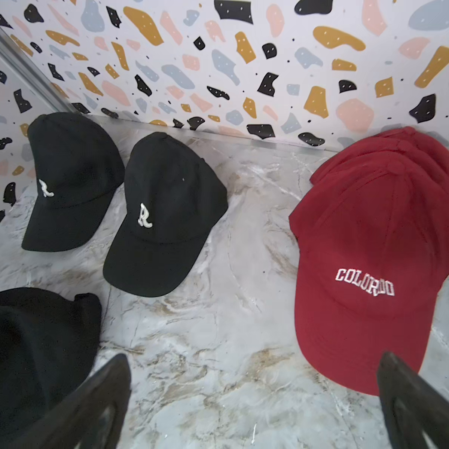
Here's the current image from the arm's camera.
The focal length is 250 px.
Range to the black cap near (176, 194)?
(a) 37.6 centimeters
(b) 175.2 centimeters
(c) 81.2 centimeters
(a) 37.6 centimeters
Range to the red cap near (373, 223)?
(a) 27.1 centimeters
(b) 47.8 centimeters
(a) 27.1 centimeters
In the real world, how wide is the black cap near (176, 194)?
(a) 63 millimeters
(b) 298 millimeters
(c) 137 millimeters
(c) 137 millimeters
